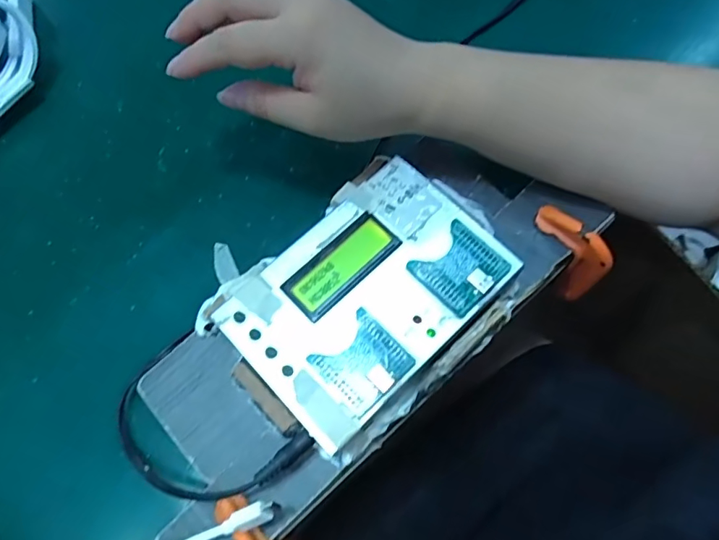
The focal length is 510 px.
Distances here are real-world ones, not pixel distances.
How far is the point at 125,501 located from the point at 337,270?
0.174 meters

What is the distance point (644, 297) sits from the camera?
552mm

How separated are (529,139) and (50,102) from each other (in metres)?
0.359

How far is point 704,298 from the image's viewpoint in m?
0.522

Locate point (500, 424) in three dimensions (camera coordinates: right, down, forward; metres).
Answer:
(0.118, 0.129, 0.430)

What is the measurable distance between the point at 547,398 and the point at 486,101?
27.1 centimetres

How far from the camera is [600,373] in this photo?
476 millimetres

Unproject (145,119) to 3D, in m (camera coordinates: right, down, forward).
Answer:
(-0.161, -0.113, 0.385)

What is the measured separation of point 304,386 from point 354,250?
0.079 m

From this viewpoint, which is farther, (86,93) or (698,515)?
(86,93)

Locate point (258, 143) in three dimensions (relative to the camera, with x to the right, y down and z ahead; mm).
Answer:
(-72, -90, 367)

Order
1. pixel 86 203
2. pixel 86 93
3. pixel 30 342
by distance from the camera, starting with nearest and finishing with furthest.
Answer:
pixel 30 342, pixel 86 203, pixel 86 93

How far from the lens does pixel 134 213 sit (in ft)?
1.171

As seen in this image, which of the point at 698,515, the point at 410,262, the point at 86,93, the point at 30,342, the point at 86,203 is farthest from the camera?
the point at 86,93

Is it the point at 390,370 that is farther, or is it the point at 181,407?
the point at 181,407

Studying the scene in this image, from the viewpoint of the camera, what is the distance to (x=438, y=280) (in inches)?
10.79

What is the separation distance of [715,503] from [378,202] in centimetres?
21.0

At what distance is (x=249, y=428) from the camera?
28.1cm

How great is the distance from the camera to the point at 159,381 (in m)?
0.293

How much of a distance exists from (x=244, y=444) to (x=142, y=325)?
106 millimetres

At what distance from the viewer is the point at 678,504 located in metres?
0.231

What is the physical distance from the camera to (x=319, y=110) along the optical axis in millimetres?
277
